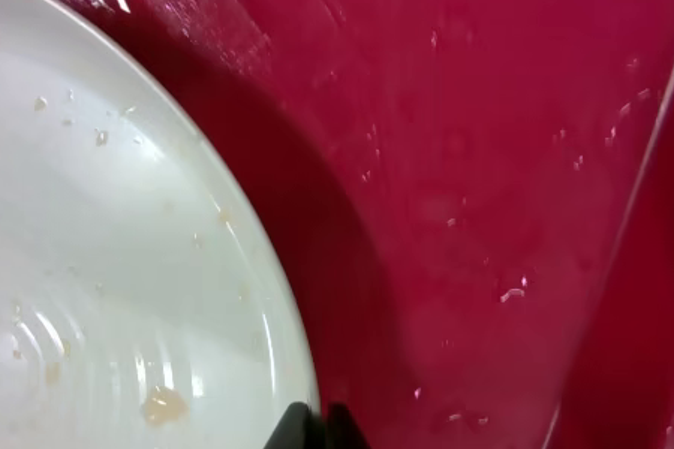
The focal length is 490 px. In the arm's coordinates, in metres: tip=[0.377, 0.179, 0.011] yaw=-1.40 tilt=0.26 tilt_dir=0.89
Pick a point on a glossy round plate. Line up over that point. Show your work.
Glossy round plate: at (77, 362)
Where the gripper would land: (330, 381)
Offset right in the image ≈ -0.059 m
Offset up in the image ≈ 0.003 m
Image right, in the arm's axes = (cos(yaw), sin(yaw)) = (cos(-1.40), sin(-1.40)) = (0.170, -0.985)
Image up, in the arm's axes = (-sin(yaw), cos(yaw)) = (0.985, 0.170)
Move = offset right × image right + offset up × image up = -0.059 × (0.170, -0.985) + 0.003 × (0.985, 0.170) = (-0.007, 0.059) m
Target = tip + move = (0.377, 0.179) + (-0.007, 0.059) = (0.370, 0.238) m
Distance to move = √((-0.007)² + 0.059²) = 0.059 m
Already lined up (within 0.02 m)? 0.059 ≥ 0.02, so no
